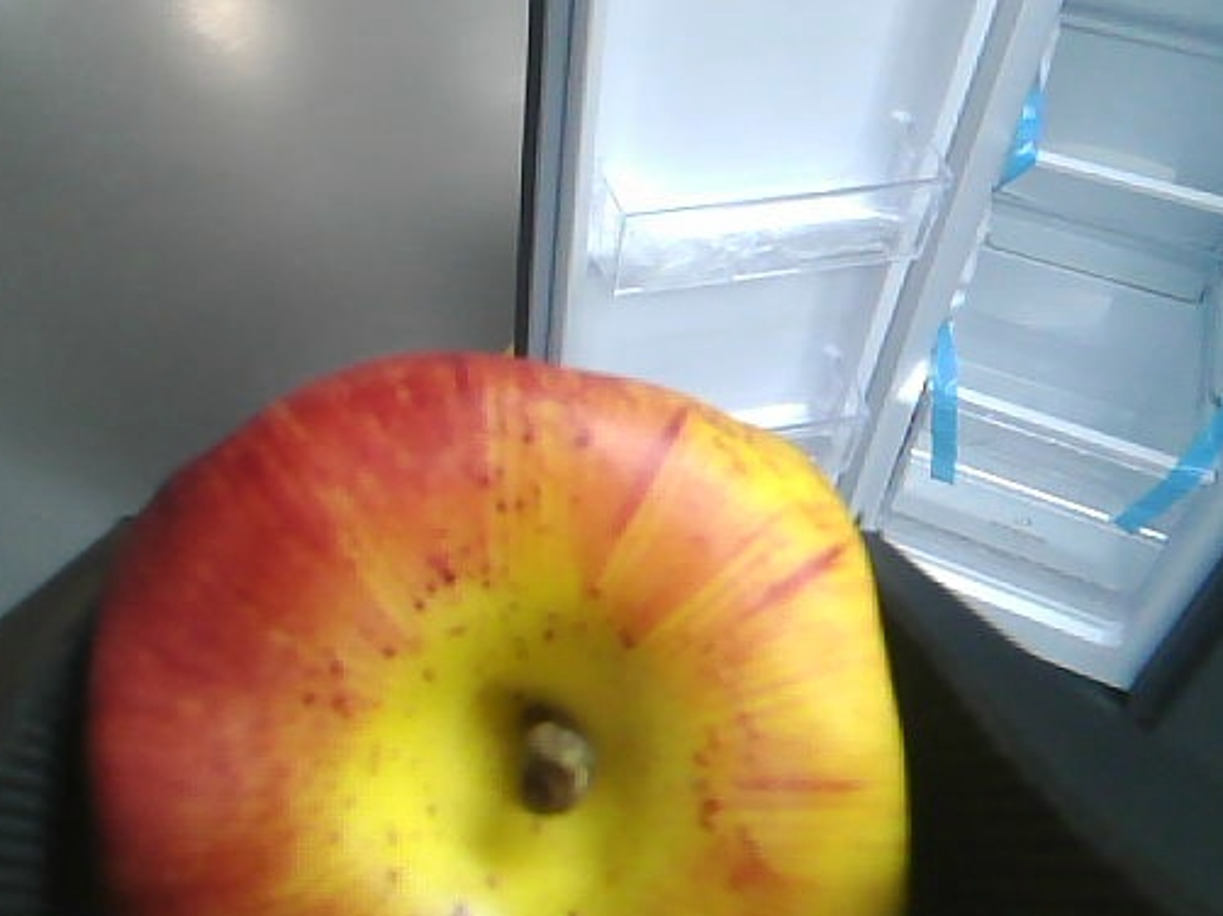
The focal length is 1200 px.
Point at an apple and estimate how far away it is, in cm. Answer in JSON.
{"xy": [490, 641], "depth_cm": 9.0}
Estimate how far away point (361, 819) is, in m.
0.085
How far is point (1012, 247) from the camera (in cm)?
156.9
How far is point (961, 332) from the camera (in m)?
1.529
